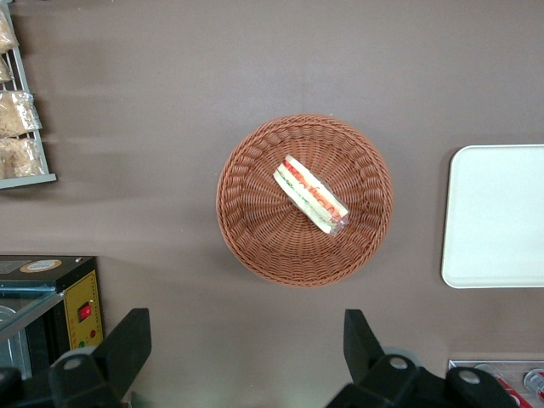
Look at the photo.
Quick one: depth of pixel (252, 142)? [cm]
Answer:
52.9 cm
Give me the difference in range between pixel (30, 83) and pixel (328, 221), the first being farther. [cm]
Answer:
9.3 cm
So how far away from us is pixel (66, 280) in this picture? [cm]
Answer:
54.1 cm
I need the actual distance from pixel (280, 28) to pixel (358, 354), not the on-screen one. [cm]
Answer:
55.3 cm
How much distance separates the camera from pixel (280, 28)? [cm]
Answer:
54.6 cm
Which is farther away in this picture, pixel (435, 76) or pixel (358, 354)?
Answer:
Pixel (435, 76)
